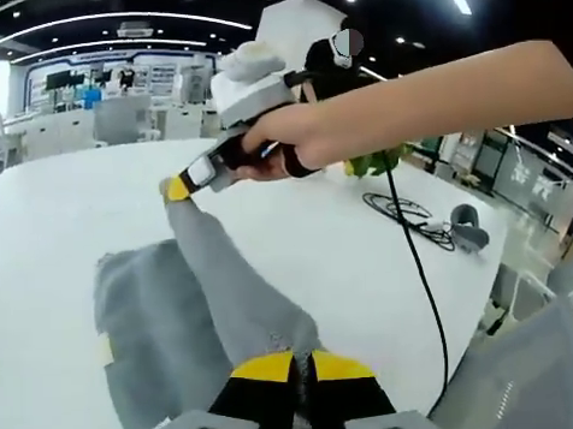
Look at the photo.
> Along the viewing direction, how far away is pixel (x=455, y=77)? Tell me briefly.
Maybe 12.5 centimeters.
> Compared with pixel (x=124, y=133), is pixel (x=217, y=353) closer to the camera?
yes
> What's the camera's distance to pixel (x=466, y=255)? Tell me briefly.
Estimated at 55.3 centimeters.
> So how far away from us is pixel (x=234, y=132) in this picture? Tell me briefly.
It's about 22.5 centimeters away.
> distance from camera to pixel (x=188, y=276)? Tell me briefly.
The camera is 32.2 centimeters from pixel (x=188, y=276).
> Work out how far pixel (x=433, y=282) is from the camera's viewpoint. Tell me briefly.
Its depth is about 41.4 centimeters.
> Taking depth into account, what's the distance between pixel (x=217, y=353) and pixel (x=466, y=255)? Tell me briefly.
Roughly 64.2 centimeters.
